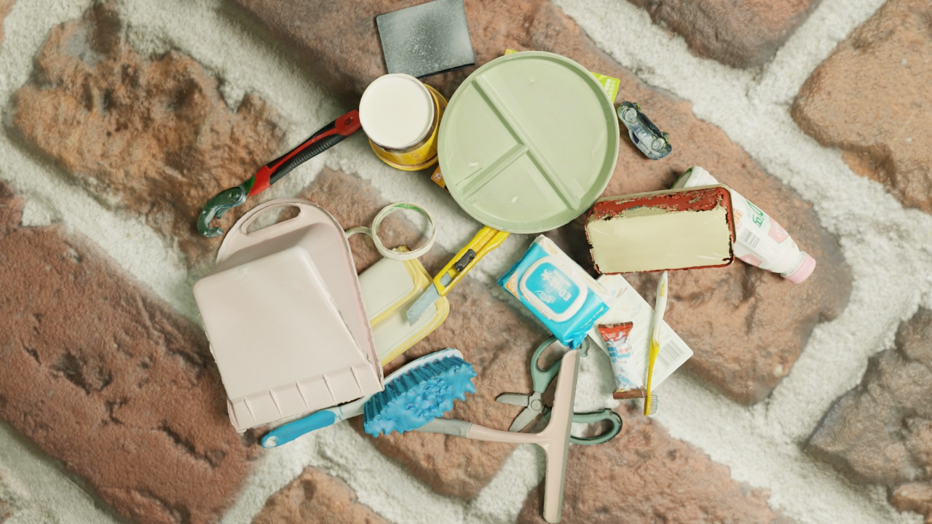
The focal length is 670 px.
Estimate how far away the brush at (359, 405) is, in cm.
89.2
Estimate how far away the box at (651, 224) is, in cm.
81.5
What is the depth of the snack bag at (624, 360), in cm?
85.9
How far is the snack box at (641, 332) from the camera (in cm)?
88.3
